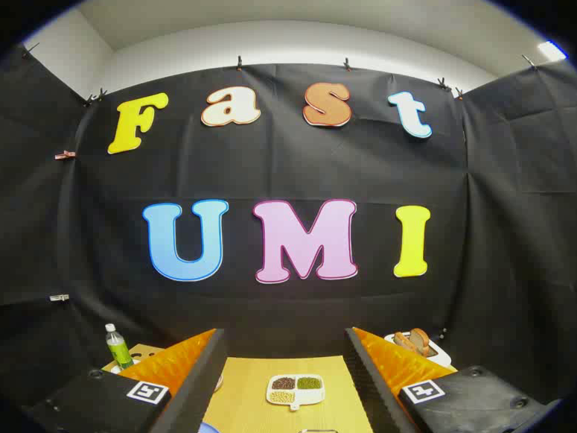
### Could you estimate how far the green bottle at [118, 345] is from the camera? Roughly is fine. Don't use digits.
Nineteen inches.

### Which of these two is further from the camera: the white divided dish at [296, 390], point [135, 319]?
Point [135, 319].

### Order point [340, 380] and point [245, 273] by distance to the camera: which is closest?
Point [340, 380].

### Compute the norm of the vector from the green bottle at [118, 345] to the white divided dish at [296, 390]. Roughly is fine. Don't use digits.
Twenty-two inches.

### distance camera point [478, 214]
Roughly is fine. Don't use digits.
Thirty-two inches.

